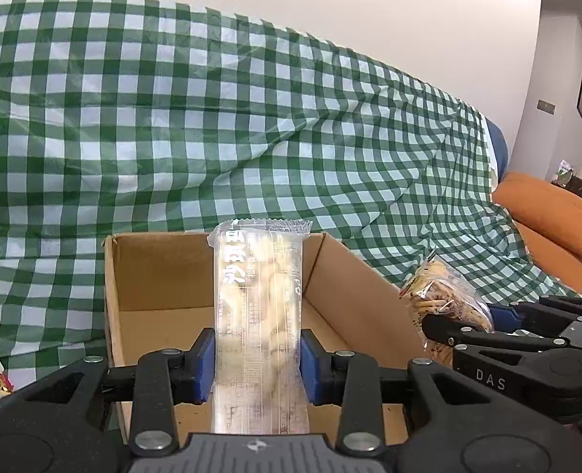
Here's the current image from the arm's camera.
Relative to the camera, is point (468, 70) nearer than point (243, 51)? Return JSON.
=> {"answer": false}
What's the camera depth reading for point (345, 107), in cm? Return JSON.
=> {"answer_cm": 76.2}
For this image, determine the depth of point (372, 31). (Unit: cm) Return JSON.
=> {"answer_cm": 88.2}
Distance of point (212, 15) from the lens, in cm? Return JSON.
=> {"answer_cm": 56.9}
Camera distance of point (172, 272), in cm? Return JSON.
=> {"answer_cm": 38.2}
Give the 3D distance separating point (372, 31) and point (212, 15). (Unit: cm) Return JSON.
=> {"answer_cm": 52.3}
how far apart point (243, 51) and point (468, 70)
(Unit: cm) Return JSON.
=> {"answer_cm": 107.5}
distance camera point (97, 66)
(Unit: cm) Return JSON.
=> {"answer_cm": 47.0}
